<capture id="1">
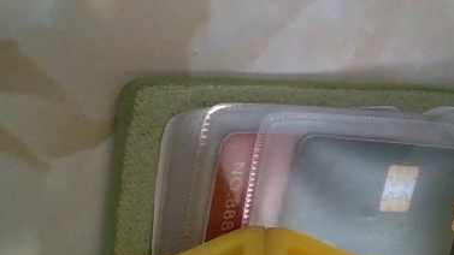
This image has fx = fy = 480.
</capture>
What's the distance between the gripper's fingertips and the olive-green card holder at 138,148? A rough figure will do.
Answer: about 3 centimeters
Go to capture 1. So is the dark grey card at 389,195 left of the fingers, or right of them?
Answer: right
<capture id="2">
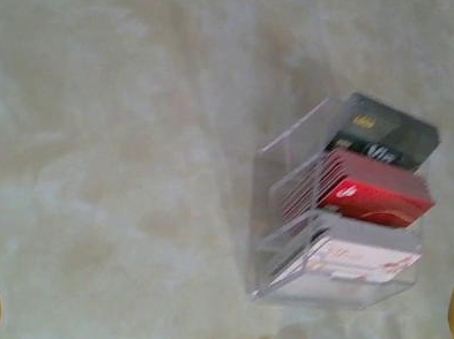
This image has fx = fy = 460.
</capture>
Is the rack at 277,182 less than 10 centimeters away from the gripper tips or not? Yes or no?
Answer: no
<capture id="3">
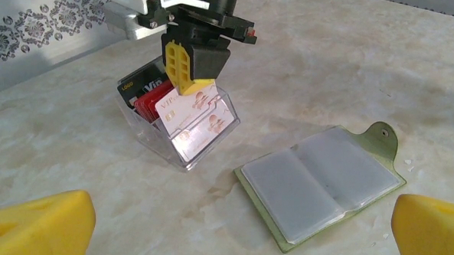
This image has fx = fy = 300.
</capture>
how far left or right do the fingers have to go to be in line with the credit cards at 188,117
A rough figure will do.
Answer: left 6 centimeters
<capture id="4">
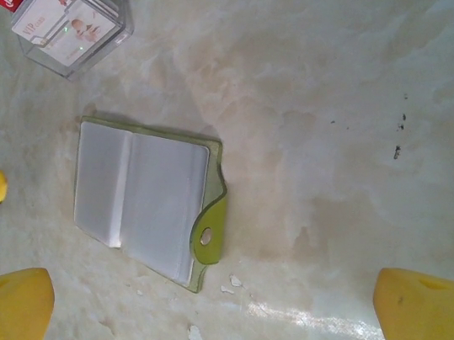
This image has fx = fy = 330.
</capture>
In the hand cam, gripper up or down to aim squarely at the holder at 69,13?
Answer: up
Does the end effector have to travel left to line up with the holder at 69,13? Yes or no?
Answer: yes
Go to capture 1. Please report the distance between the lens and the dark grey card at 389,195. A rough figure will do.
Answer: about 10 centimeters
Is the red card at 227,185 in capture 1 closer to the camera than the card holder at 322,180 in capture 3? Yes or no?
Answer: yes
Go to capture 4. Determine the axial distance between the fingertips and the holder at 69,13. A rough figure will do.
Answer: about 22 centimeters
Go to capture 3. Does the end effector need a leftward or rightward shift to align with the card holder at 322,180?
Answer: right
